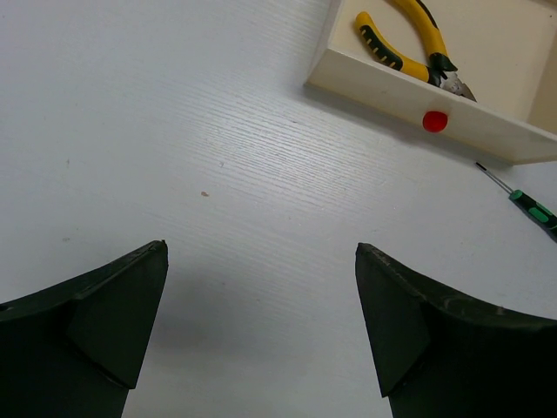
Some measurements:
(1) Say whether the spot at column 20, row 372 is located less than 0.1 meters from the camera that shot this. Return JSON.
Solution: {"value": true}
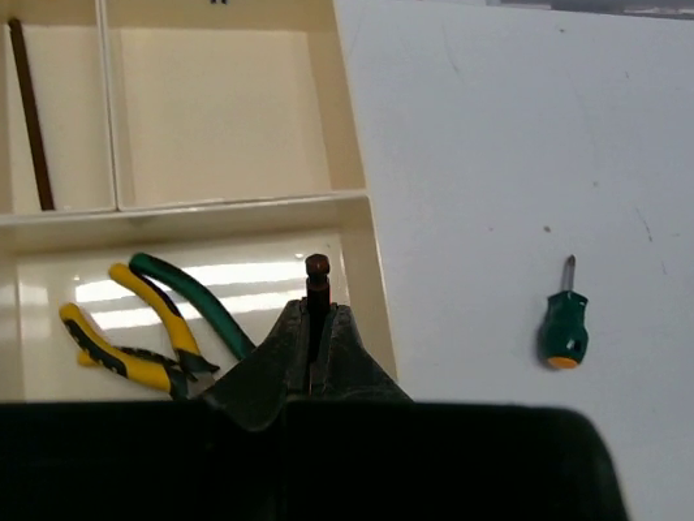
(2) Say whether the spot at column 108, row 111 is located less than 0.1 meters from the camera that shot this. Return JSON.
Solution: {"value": false}
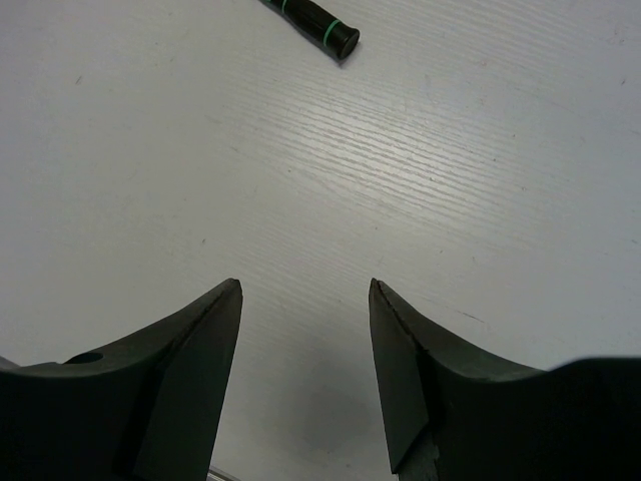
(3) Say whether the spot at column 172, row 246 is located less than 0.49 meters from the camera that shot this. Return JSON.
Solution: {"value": true}
